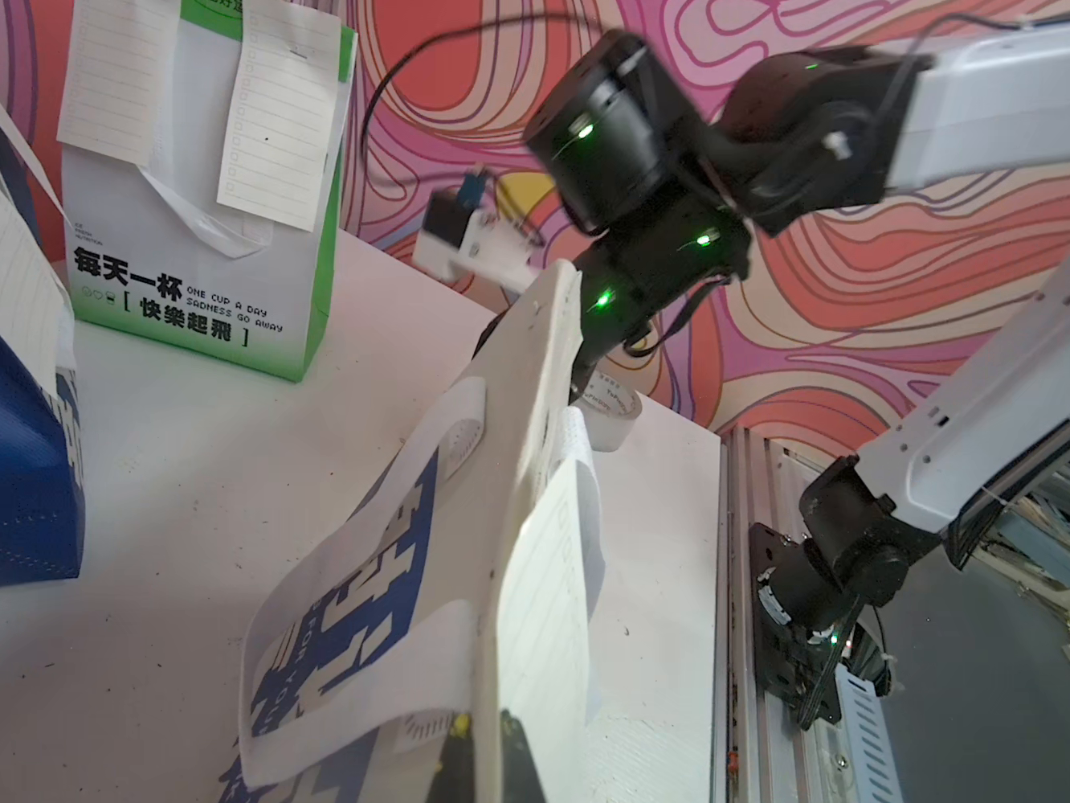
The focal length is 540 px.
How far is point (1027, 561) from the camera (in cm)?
70.5
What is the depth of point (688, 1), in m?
0.568
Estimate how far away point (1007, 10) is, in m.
0.488
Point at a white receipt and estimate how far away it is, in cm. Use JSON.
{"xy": [289, 56], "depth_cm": 39.6}
